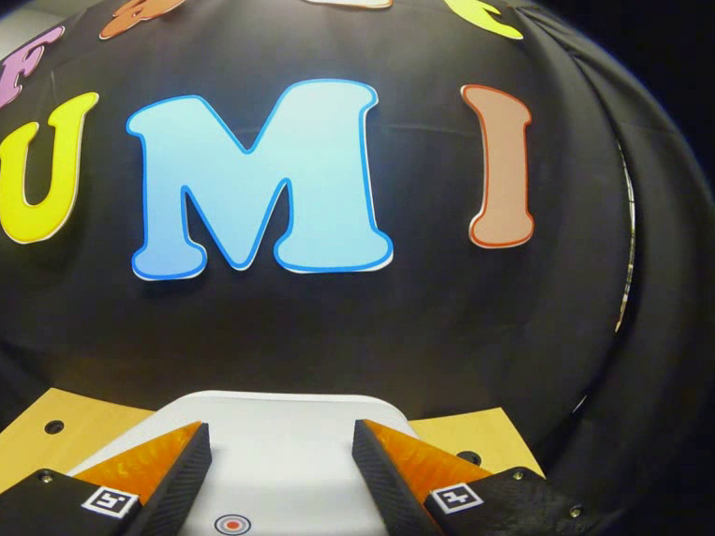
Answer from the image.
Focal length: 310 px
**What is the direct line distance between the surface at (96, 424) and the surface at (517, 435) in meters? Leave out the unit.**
0.93

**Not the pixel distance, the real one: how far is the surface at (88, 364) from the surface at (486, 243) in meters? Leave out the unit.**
0.78

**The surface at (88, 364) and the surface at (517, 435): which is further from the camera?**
surface at (517, 435)

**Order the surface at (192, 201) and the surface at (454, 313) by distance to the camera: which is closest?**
surface at (192, 201)

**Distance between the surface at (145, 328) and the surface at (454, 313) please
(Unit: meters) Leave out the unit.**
0.50

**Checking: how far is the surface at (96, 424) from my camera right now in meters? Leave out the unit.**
0.39

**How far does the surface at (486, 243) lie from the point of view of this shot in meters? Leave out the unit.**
0.44

